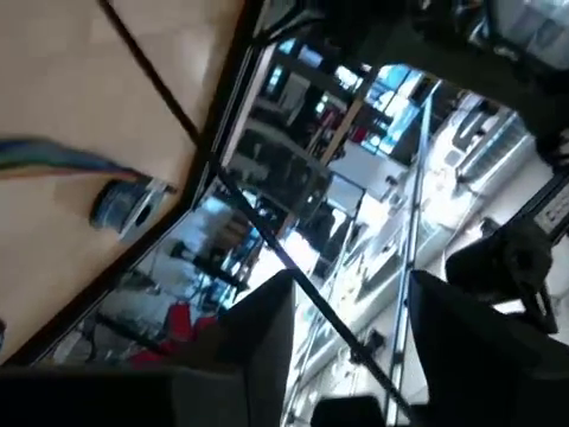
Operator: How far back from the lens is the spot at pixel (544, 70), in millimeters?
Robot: Its depth is about 403 millimeters.
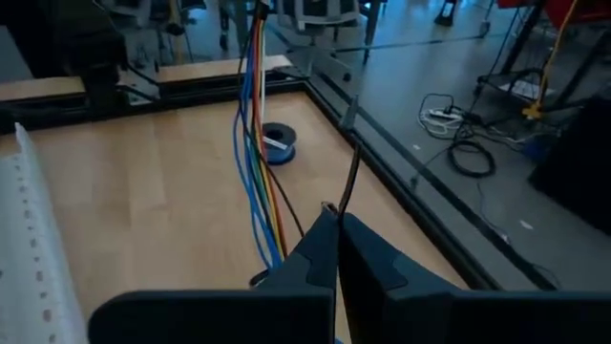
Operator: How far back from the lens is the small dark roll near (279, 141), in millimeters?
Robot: Its depth is about 469 millimeters.
